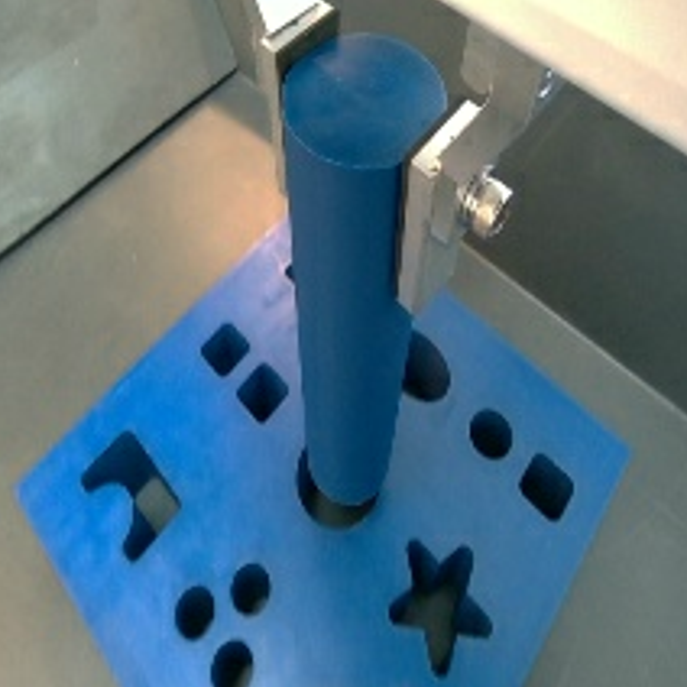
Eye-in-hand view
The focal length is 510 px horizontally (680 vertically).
- How far from the camera would you say the spot at column 46, row 98 is?
[A] 25.1 inches
[B] 15.7 inches
- B
- How far from the camera would you say the spot at column 218, row 53 is?
[A] 6.4 inches
[B] 10.9 inches
[C] 18.7 inches
- C
- How far from the camera would you say the spot at column 652, row 218 is?
[A] 11.4 inches
[B] 16.6 inches
- A
- How far from the camera would you say the spot at column 364, row 140 is?
[A] 1.4 inches
[B] 4.4 inches
[C] 2.5 inches
- B
